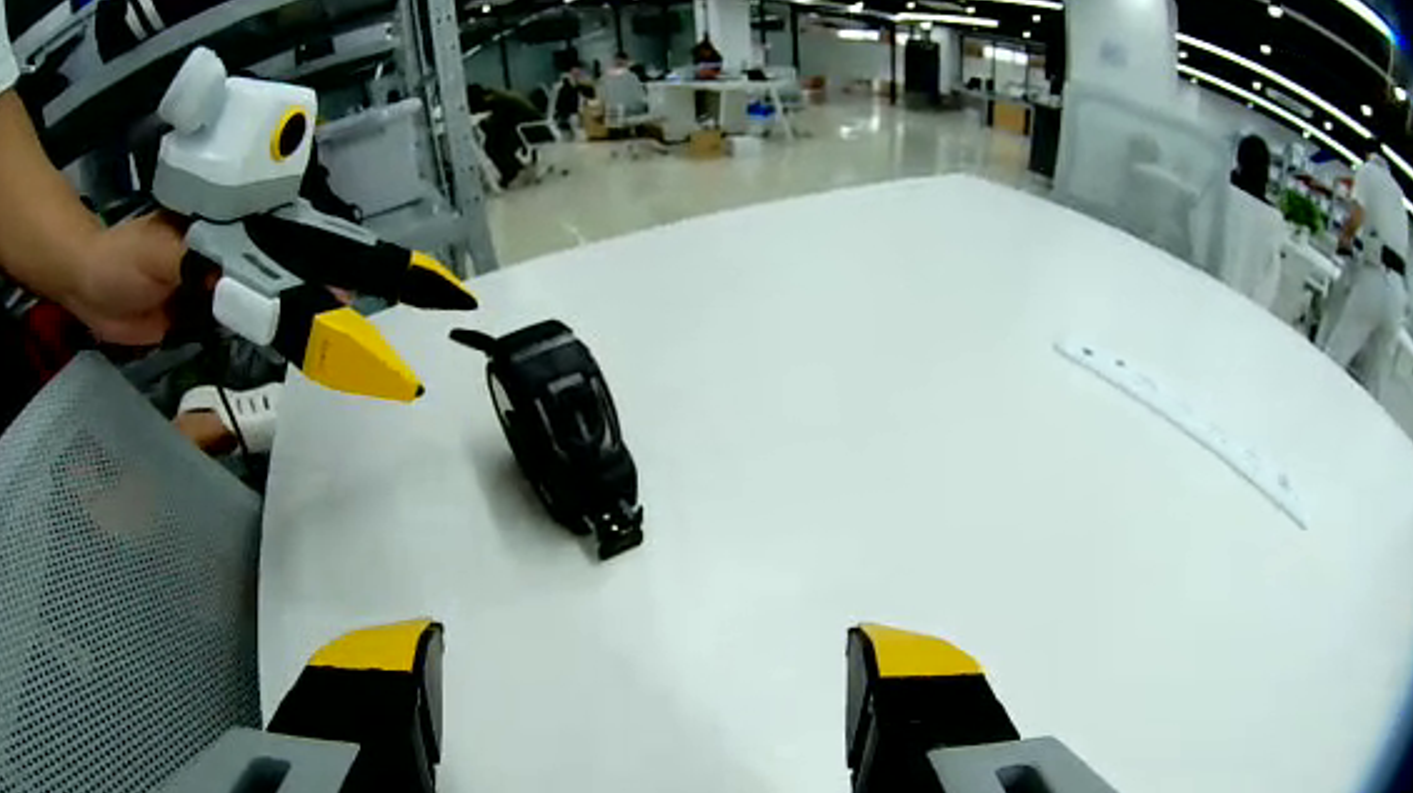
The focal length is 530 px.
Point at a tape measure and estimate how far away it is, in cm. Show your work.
Position in the image: (561, 429)
Edge pixels: (514, 331), (630, 547)
Size in the image = sqrt((630 - 514)^2 + (547 - 331)^2) = 245 px
Physical size: about 12.1 cm
Depth = focal length * physical size / size in the image = 530 * 12.1 / 245 = 26.2 cm
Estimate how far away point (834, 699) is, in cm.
16.3
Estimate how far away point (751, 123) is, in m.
4.377
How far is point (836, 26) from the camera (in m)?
4.886
